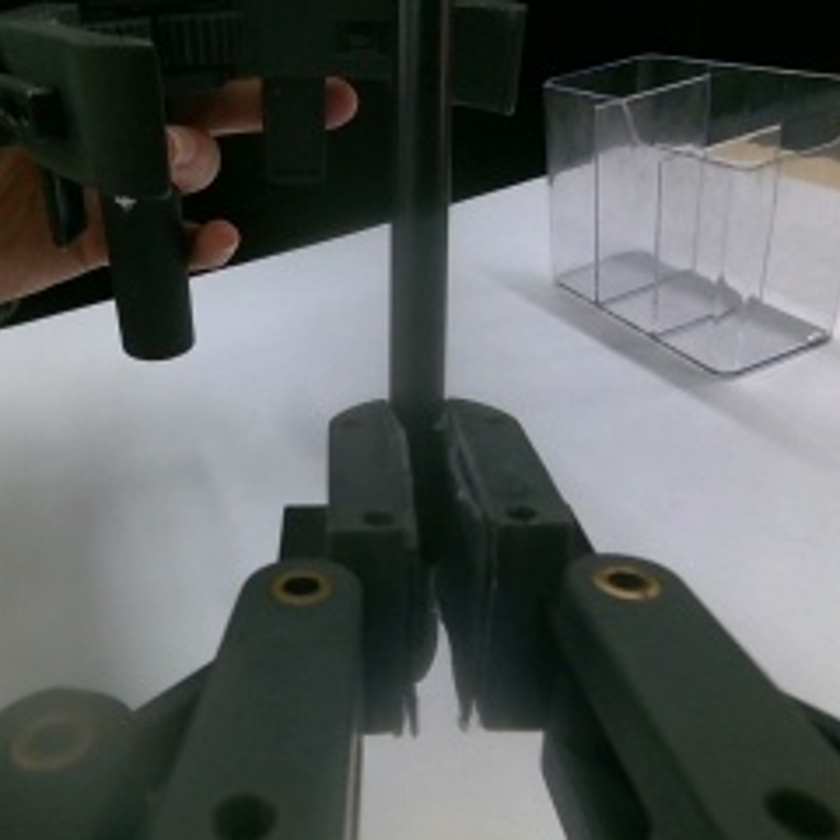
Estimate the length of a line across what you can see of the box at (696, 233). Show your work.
True size ≈ 12.2 cm
Edges: (683, 354), (715, 66)
Size in the image = sqrt((715 - 683)^2 + (354 - 66)^2) = 290 px
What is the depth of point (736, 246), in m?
0.276
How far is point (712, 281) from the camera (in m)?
0.287
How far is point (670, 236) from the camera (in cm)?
29.8
